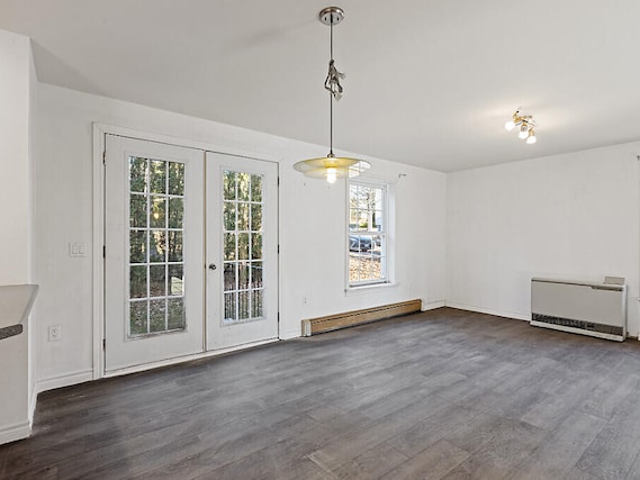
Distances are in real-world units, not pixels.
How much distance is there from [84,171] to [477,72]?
10.9 feet

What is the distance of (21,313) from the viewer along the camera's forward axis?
1.17 metres

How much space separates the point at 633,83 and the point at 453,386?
286 cm

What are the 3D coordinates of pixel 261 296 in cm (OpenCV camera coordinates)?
(-70, 67, 428)

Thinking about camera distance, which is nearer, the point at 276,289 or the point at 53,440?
the point at 53,440

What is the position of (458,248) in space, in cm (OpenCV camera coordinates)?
(249, 16, 666)

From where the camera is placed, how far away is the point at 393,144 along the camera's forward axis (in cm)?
489

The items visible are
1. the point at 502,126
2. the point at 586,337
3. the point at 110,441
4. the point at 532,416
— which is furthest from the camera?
the point at 586,337

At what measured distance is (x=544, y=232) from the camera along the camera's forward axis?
219 inches

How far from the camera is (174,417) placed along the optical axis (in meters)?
2.53

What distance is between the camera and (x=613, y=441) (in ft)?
7.85

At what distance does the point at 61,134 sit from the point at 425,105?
324 cm

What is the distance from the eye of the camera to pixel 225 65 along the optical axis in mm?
2607

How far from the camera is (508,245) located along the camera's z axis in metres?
5.97

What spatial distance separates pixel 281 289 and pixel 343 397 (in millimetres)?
1781

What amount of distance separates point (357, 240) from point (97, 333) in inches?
144

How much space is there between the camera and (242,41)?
2.28 metres

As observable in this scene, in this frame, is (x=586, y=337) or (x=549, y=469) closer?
(x=549, y=469)

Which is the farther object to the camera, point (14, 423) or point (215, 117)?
point (215, 117)

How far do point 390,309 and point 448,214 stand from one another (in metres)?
2.28

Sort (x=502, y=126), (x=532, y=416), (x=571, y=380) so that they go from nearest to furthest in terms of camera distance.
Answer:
(x=532, y=416) < (x=571, y=380) < (x=502, y=126)

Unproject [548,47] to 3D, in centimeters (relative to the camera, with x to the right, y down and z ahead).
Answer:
(149, -126, 244)

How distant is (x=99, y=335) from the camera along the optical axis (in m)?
3.13
